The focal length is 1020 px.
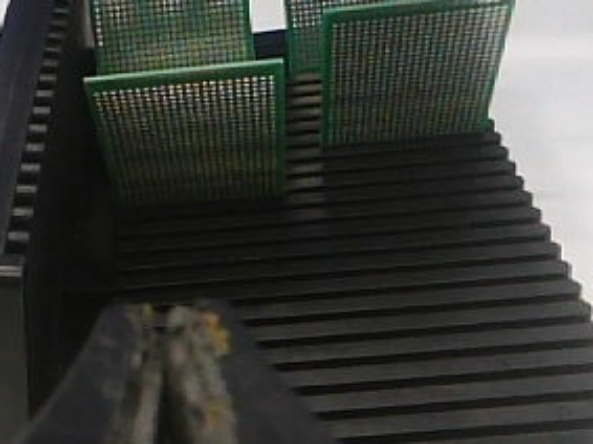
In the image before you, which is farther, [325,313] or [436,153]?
[436,153]

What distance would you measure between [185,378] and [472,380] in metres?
0.212

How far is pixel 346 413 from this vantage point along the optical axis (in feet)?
0.954

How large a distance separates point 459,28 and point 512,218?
6.6cm

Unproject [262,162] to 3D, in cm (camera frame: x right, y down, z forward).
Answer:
(-1.1, -2.0, 35.1)

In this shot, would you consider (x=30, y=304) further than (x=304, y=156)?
No

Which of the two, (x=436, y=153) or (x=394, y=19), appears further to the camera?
(x=436, y=153)

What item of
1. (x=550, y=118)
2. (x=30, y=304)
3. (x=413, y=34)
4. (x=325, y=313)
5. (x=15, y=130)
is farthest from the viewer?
(x=550, y=118)

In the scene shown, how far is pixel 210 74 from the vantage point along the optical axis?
30.9cm

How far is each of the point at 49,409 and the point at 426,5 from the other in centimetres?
26.9

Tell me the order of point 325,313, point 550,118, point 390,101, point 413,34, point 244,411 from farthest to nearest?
point 550,118
point 390,101
point 413,34
point 325,313
point 244,411

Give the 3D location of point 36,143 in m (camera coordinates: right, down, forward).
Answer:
(-0.069, -0.021, 0.267)

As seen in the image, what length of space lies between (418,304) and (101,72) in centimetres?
15.3

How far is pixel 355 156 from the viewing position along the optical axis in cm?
38.5

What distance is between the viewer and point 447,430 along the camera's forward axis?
284 millimetres

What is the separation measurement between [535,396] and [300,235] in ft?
0.305

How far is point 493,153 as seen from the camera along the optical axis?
387 millimetres

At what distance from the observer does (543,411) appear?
0.940 ft

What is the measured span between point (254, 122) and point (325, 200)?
4.6 cm

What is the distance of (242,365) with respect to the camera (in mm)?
98

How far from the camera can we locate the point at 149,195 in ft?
1.175

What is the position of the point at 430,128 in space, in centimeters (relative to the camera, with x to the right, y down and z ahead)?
(5.0, -3.5, 39.3)

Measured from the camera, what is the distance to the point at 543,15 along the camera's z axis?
1.830 ft
